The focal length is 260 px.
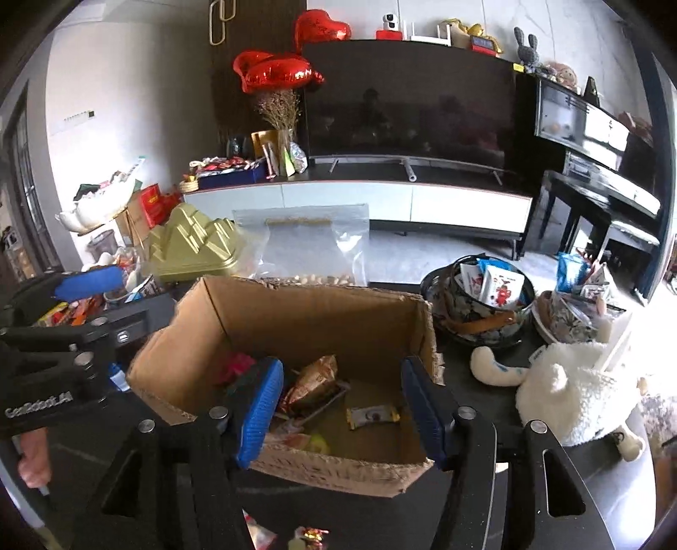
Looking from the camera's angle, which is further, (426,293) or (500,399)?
(426,293)

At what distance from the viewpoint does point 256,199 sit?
1.25m

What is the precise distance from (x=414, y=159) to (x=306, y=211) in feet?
4.07

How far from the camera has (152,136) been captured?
1.73m

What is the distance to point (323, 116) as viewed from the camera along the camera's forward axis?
119.4cm

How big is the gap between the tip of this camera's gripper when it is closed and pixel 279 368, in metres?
0.03

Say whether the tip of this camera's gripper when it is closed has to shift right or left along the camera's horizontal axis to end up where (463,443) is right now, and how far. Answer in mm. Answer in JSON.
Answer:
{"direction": "right", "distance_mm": 36}

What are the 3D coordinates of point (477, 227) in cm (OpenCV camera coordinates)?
(70.2, -32.9, 119.8)

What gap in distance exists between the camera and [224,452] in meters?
0.06

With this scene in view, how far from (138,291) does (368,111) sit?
1369 millimetres

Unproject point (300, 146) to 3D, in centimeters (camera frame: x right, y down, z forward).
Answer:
(-23.7, -81.7, 129.6)

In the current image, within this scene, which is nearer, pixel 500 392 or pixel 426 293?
pixel 500 392

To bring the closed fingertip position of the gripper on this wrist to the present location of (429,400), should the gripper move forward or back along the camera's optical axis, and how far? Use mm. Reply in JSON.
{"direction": "back", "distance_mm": 45}

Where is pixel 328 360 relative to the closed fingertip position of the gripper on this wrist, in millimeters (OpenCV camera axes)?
(-16, 36, 140)

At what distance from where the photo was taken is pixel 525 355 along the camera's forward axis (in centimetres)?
32.3

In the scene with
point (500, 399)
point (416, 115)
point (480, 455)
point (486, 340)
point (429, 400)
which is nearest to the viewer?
point (480, 455)

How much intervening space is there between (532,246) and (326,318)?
1.72 meters

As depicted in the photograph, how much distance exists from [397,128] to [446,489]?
1495 mm

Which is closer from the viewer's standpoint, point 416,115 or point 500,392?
point 500,392

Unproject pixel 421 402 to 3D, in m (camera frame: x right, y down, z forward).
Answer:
(0.029, 0.042, 0.088)

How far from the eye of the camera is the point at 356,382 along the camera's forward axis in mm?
302

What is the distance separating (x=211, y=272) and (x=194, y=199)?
120.2cm

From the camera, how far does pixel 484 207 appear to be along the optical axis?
1116 mm

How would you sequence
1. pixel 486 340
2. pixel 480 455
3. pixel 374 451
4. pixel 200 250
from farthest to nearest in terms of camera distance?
pixel 200 250, pixel 486 340, pixel 374 451, pixel 480 455

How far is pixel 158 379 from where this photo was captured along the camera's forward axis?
185mm

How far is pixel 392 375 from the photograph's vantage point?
0.944 ft

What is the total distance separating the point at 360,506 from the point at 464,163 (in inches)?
61.81
